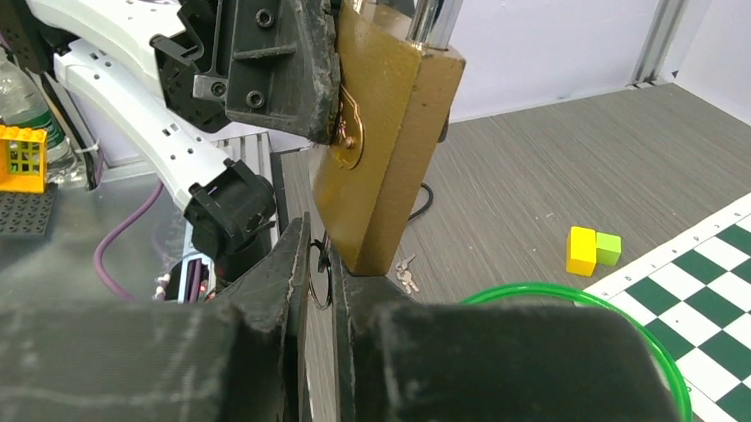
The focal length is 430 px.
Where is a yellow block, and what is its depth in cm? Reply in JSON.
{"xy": [581, 246], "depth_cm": 47.8}
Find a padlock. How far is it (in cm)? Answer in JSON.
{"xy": [402, 66], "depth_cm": 8.2}
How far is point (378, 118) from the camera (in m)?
0.09
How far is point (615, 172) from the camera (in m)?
0.60
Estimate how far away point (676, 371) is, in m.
0.38
